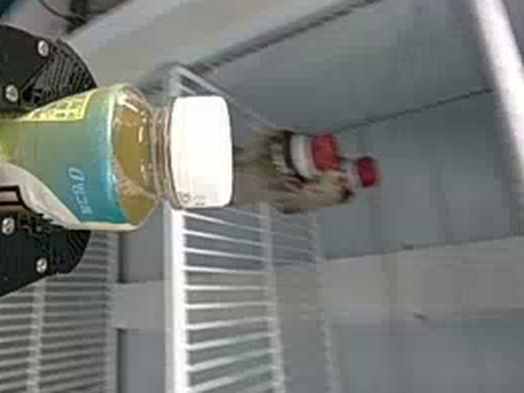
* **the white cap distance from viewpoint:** 14.2 cm
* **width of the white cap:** 2.1 cm
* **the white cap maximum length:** 3.7 cm
